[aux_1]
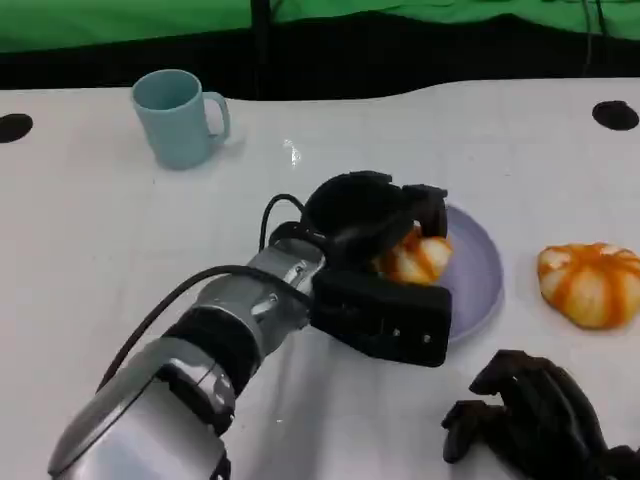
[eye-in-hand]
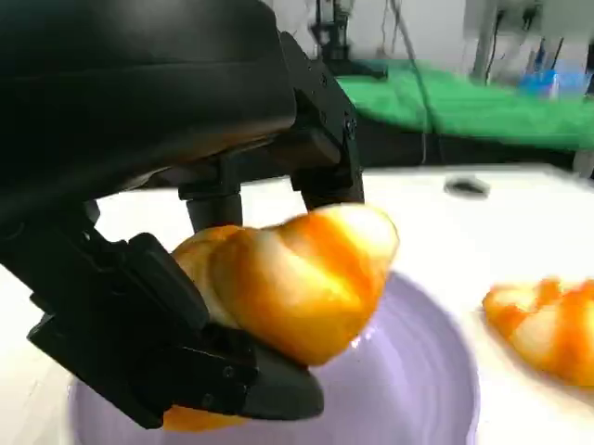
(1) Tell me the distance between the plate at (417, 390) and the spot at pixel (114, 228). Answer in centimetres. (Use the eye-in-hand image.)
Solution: Roughly 30.7 centimeters
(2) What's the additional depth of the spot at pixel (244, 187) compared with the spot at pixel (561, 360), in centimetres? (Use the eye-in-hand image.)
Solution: Roughly 27.0 centimeters
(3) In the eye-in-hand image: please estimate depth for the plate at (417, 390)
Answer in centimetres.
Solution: Roughly 19.2 centimeters
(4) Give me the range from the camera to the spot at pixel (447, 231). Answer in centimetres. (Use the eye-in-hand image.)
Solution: Roughly 37.6 centimeters
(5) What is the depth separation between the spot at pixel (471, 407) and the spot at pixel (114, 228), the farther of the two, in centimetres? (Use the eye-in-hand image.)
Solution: Roughly 19.5 centimeters
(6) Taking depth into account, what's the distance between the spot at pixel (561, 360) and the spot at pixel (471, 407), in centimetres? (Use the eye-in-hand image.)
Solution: Roughly 7.6 centimeters
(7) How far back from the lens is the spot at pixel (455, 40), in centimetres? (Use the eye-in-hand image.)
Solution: Roughly 149.3 centimeters
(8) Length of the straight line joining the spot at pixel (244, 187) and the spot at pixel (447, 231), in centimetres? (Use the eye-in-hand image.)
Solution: Roughly 24.7 centimeters
